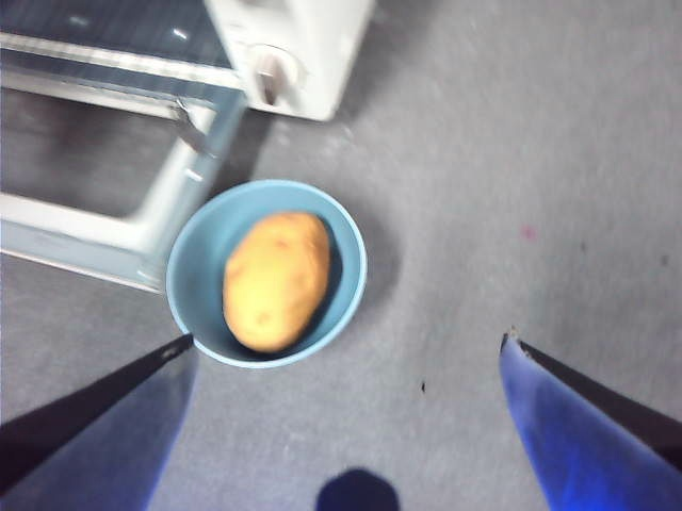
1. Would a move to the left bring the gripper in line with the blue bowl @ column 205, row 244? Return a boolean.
True
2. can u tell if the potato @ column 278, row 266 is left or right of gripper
Left
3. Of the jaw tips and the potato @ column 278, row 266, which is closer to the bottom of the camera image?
The jaw tips
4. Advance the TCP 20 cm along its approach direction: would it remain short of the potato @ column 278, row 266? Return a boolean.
False
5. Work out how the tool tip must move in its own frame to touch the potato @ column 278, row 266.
4.2 cm to the left, 3.9 cm down and 15.0 cm forward
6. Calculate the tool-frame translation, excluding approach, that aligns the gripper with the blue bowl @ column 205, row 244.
9.6 cm to the left and 3.8 cm down
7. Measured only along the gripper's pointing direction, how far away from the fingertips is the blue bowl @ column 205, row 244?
18.6 cm
